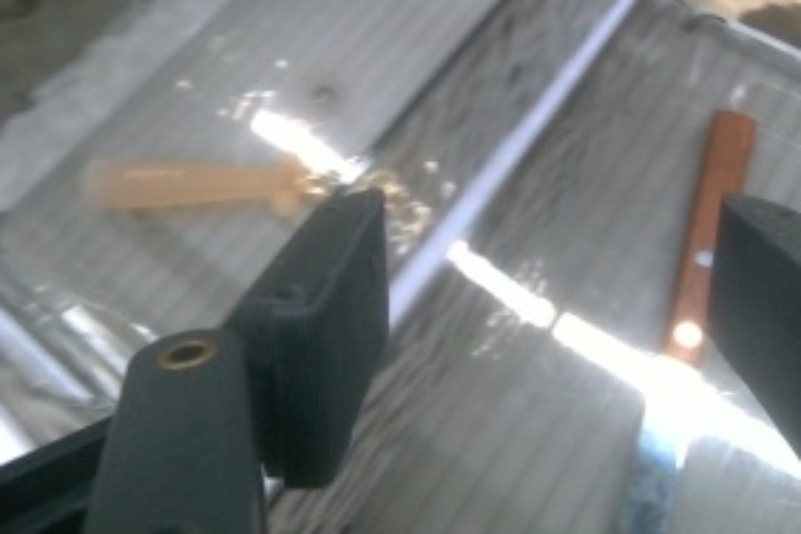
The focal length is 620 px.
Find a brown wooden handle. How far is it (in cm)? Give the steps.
Position in the image: (731, 140)
Opposite edges: (676, 356), (737, 113)
Span in the image = sqrt((737 - 676)^2 + (356 - 113)^2) = 251 px
Real span ≈ 9.1 cm
Depth = focal length * real span / span in the image = 620 * 9.1 / 251 = 22.5 cm
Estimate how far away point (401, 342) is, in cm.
14.3
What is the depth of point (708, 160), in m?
0.226
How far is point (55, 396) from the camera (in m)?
0.216
